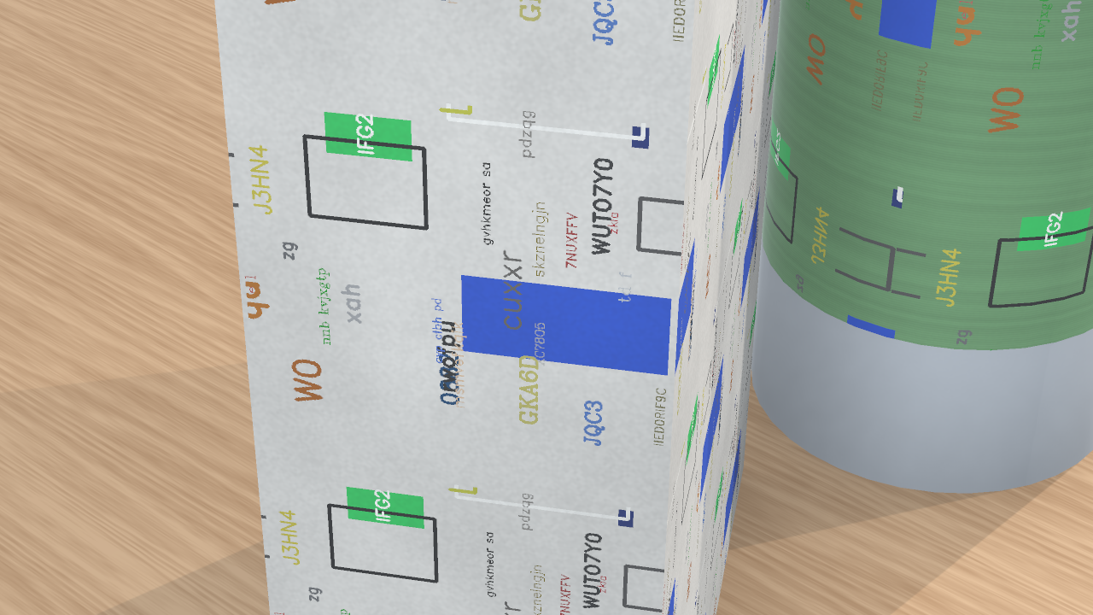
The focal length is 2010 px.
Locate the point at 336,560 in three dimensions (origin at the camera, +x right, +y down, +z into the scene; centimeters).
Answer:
(-3.1, 3.7, 29.7)

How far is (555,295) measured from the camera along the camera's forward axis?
26.4cm

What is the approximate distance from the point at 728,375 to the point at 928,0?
8.7 cm

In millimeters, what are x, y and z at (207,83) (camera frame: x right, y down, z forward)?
(-106, -70, 629)

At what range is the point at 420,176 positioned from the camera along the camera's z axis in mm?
258

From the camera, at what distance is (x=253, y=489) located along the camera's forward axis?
461mm

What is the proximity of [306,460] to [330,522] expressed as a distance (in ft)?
0.037

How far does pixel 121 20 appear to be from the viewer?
2.185ft

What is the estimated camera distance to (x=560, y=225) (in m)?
0.258

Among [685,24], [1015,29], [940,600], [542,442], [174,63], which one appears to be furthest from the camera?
[174,63]

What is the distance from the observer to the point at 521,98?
0.249m

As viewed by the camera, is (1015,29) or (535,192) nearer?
(535,192)

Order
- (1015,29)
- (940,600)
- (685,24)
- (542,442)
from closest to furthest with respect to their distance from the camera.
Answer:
(685,24)
(542,442)
(1015,29)
(940,600)

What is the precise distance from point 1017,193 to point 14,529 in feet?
0.756

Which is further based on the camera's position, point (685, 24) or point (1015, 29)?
point (1015, 29)

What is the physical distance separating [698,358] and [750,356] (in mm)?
141

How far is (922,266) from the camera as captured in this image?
43.1cm

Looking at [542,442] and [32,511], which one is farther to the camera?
[32,511]

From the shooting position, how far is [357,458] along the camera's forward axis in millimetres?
285

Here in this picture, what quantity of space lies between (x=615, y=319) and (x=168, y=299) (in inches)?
11.18

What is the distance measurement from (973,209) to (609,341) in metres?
0.176

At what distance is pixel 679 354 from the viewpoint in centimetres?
27.0

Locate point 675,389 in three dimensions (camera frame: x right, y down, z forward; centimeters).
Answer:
(1.7, 1.1, 27.0)
